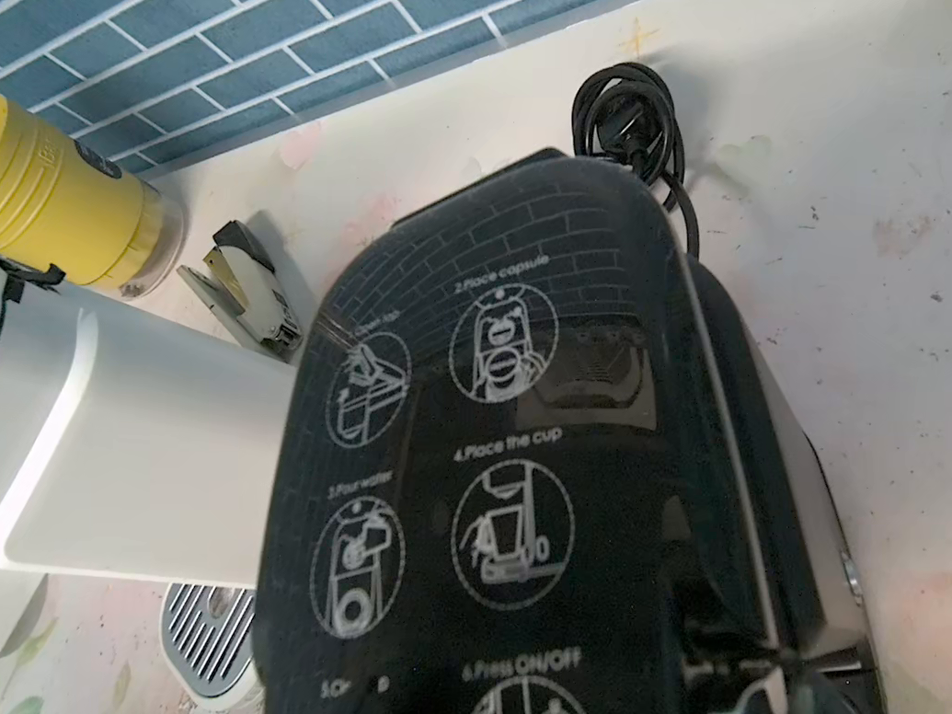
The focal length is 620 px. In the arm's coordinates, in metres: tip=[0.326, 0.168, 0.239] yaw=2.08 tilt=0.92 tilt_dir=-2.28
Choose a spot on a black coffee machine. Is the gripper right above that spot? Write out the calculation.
Black coffee machine: at (565, 657)
Spot straight below the gripper: (573, 702)
Error right in the picture ≈ 0.003 m
Error up in the picture ≈ 0.006 m
Picture right, in the arm's axes = (cos(yaw), sin(yaw)) = (cos(2.08), sin(2.08)) = (-0.487, 0.873)
Picture up, in the arm's axes = (-sin(yaw), cos(yaw)) = (-0.873, -0.487)
Move = error right × picture right + error up × picture up = 0.003 × (-0.487, 0.873) + 0.006 × (-0.873, -0.487) = (-0.007, 0.000) m
New position = tip + move = (0.326, 0.168) + (-0.007, 0.000) = (0.319, 0.168) m
Length of the move = √((-0.007)² + 0.000²) = 0.007 m
Lined up (within 0.02 m)? 0.007 < 0.02, so yes
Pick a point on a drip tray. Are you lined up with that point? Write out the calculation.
Drip tray: at (209, 615)
Spot straight below the gripper: (573, 702)
Error right in the picture ≈ -0.358 m
Error up in the picture ≈ 0.010 m
Picture right, in the arm's axes = (cos(yaw), sin(yaw)) = (cos(2.08), sin(2.08)) = (-0.487, 0.873)
Picture up, in the arm's axes = (-sin(yaw), cos(yaw)) = (-0.873, -0.487)
Move = error right × picture right + error up × picture up = -0.358 × (-0.487, 0.873) + 0.010 × (-0.873, -0.487) = (0.166, -0.317) m
New position = tip + move = (0.326, 0.168) + (0.166, -0.317) = (0.492, -0.149) m
Length of the move = √(0.166² + (-0.317)²) = 0.358 m
Lined up (within 0.02 m)? 0.358 ≥ 0.02, so no
